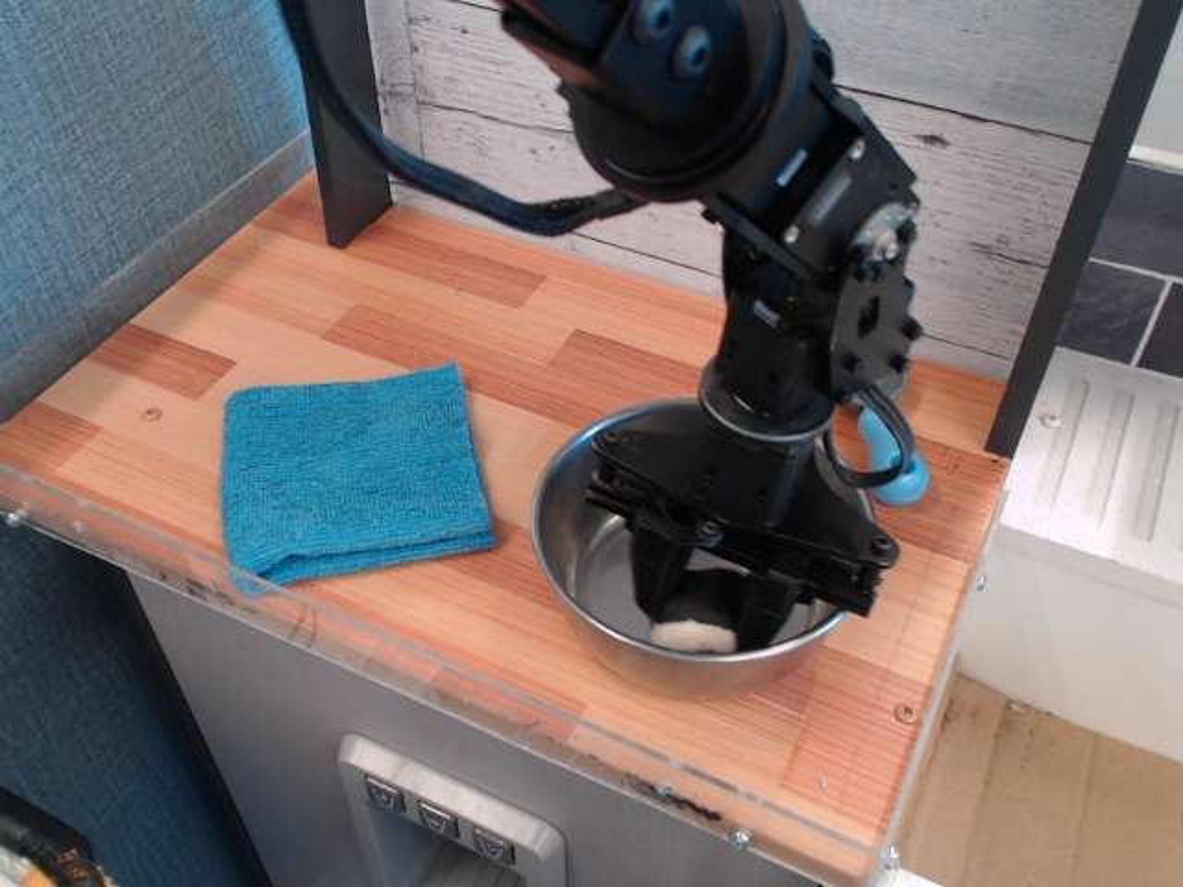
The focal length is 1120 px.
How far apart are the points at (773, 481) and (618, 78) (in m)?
0.17
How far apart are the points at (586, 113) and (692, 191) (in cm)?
2.6
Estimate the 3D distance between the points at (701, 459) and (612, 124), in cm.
14.8
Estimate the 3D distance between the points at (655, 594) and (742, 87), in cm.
22.3
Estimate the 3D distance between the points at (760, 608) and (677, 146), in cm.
20.1
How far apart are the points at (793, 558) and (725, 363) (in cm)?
7.6
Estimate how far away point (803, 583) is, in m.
0.35
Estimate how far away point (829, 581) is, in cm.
35.9
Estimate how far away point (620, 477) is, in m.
0.38
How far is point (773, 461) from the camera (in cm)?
32.8
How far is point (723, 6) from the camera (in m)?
0.19
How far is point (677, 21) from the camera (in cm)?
18.3
